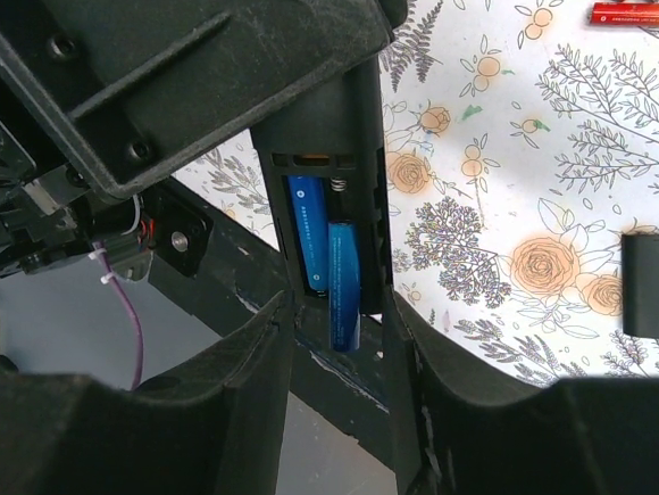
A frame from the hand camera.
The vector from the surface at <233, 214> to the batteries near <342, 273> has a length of 265 mm.
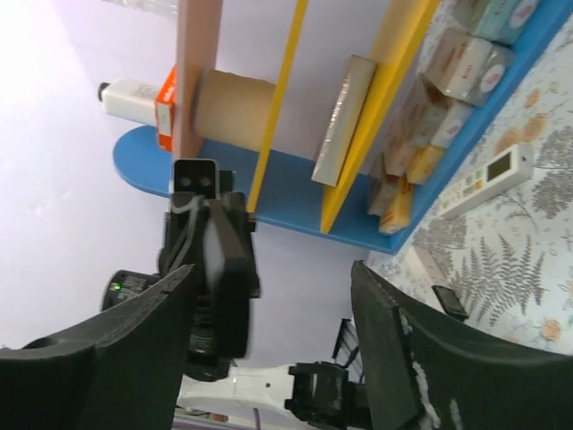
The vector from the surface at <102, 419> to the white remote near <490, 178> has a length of 450 mm.
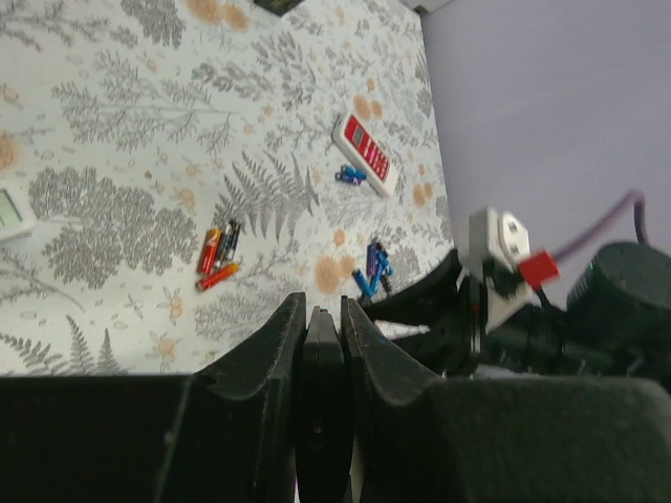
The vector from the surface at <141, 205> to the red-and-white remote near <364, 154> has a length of 314 mm.
